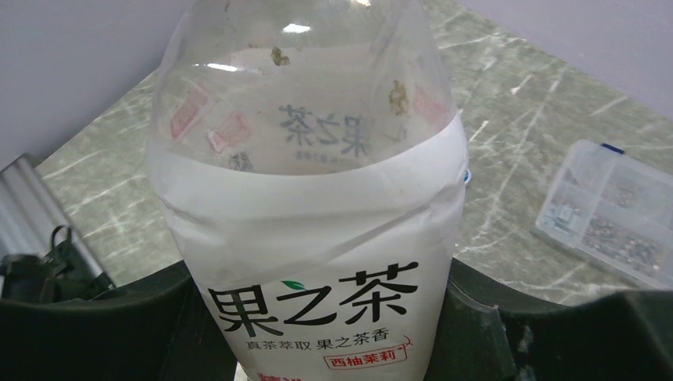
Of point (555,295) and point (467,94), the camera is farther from point (467,94).
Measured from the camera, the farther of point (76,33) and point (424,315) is point (76,33).
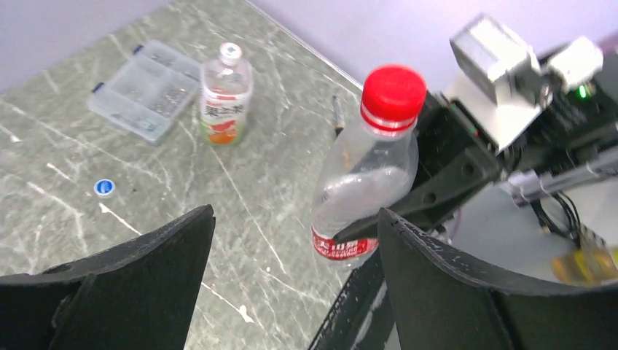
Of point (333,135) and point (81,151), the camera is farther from point (333,135).
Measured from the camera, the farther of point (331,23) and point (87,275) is point (331,23).
